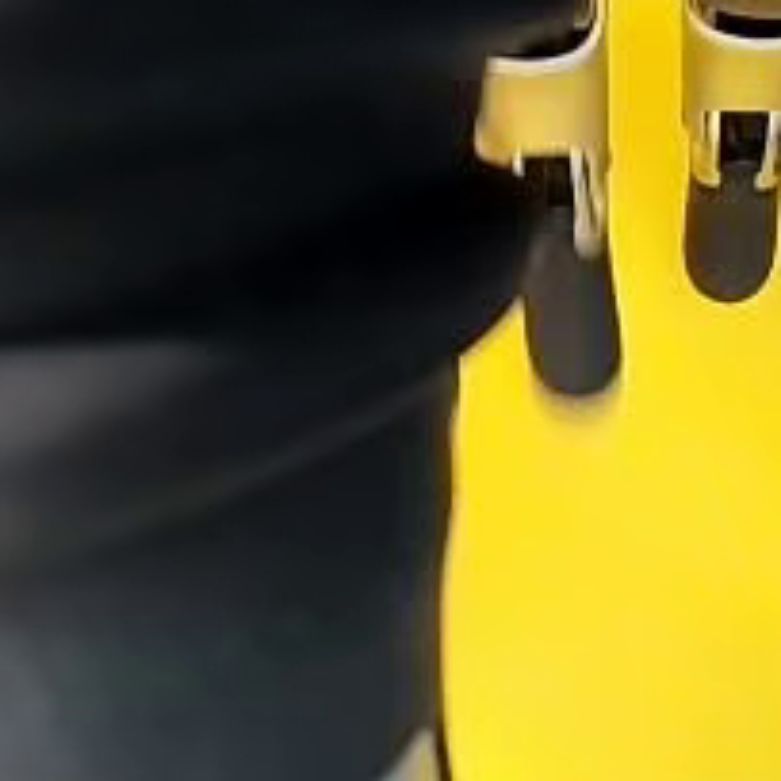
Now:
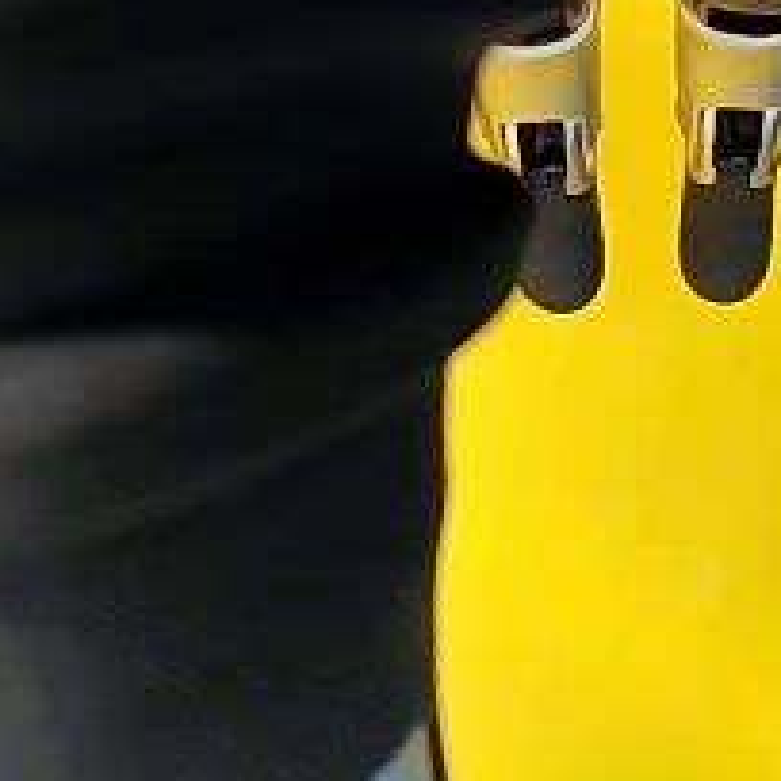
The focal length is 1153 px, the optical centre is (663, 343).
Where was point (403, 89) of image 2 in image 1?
on the gripper
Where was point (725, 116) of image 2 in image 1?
on the gripper
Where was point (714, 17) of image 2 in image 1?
on the gripper
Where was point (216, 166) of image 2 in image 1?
on the gripper
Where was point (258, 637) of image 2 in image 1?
on the gripper
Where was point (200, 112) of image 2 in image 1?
on the gripper
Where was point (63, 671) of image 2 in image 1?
on the gripper
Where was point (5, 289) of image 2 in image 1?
on the gripper
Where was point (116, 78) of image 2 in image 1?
on the gripper
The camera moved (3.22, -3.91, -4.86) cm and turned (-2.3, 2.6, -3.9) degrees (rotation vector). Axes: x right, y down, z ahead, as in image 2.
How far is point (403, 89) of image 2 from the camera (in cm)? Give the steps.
Match in image 1: it moves with the camera, so can't triangulate
Depth ~ 5.7 cm
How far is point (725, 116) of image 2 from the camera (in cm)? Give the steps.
Match in image 1: it moves with the camera, so can't triangulate
Depth ~ 15.8 cm
